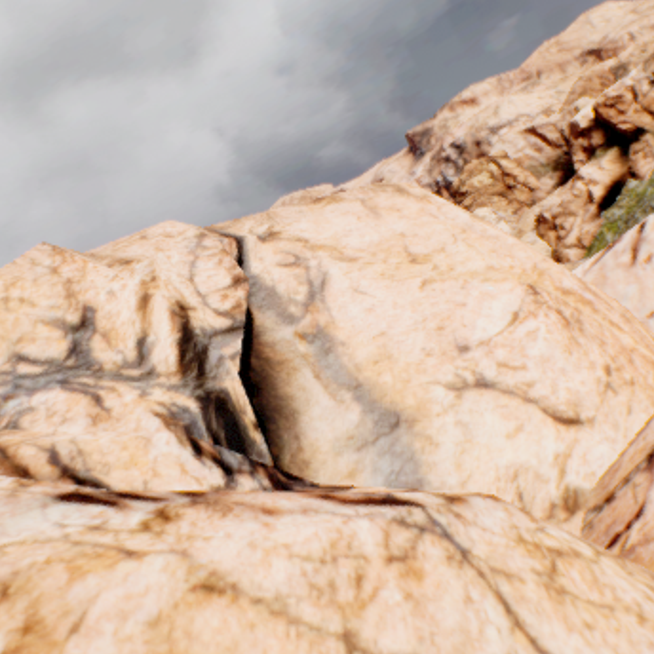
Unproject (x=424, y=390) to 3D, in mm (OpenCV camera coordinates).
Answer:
(1646, 1091, 11021)

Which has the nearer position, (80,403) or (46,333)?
(80,403)

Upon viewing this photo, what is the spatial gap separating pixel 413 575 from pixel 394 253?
9.41m

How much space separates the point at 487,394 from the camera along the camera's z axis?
11137 millimetres

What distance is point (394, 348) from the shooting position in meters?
11.6

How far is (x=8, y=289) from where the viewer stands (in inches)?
348

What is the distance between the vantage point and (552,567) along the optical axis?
221 inches

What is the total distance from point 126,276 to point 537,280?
8689 mm

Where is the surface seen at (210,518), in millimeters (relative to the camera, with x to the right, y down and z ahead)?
(-999, 1583, 5084)

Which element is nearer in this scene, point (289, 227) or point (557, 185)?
point (289, 227)

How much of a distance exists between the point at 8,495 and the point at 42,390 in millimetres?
3018

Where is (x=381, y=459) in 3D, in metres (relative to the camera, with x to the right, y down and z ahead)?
(0.82, 2.13, 10.20)

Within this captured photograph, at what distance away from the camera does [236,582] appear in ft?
14.1

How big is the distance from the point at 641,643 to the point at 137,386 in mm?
6134

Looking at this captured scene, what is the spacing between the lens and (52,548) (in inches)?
168

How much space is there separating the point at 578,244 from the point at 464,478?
135ft

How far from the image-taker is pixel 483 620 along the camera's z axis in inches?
188

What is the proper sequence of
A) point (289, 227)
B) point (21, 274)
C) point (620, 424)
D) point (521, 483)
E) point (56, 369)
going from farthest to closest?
point (289, 227) > point (620, 424) > point (521, 483) > point (21, 274) > point (56, 369)

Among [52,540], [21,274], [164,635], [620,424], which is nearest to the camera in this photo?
[164,635]

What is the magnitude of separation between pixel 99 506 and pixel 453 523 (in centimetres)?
314

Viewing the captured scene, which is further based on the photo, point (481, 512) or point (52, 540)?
point (481, 512)

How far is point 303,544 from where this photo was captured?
16.0ft

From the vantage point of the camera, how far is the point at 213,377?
882cm
